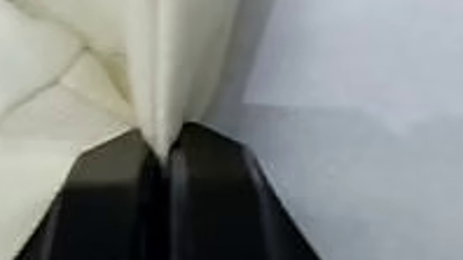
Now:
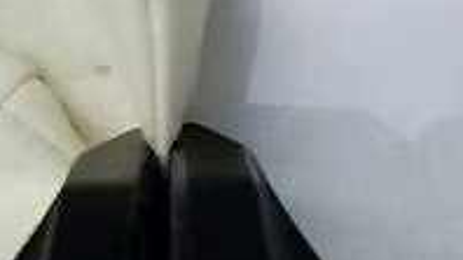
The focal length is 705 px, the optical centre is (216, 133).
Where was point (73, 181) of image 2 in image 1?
on the gripper
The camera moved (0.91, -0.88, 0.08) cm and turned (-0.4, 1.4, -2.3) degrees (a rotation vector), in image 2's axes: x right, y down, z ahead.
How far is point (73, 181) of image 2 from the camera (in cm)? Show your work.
Same point in image 1: it moves with the camera, so can't triangulate
Depth: about 7.5 cm
